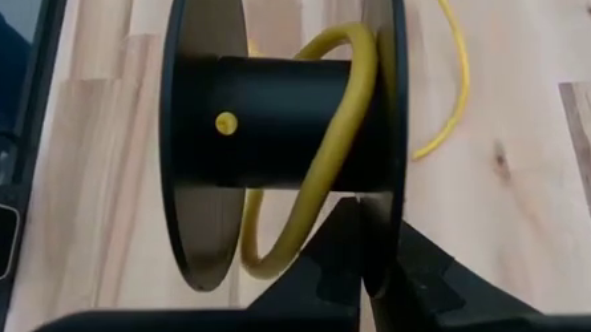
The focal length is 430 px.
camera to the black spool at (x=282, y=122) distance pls It's about 97mm away.
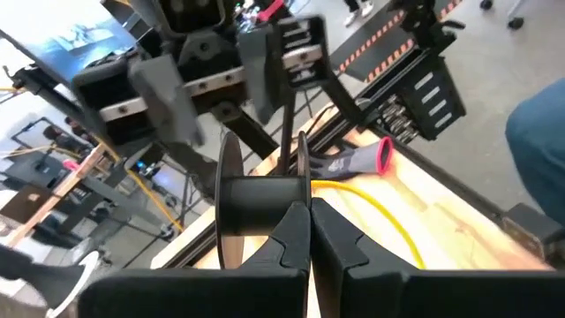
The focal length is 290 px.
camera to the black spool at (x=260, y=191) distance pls It's about 124mm away.
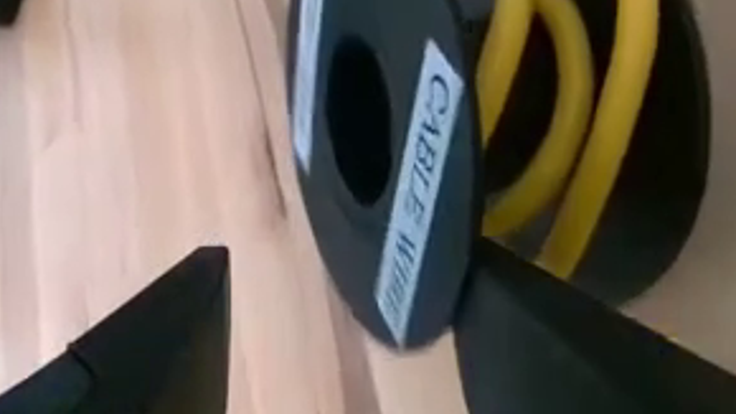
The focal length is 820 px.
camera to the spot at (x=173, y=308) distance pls It's about 80mm away.
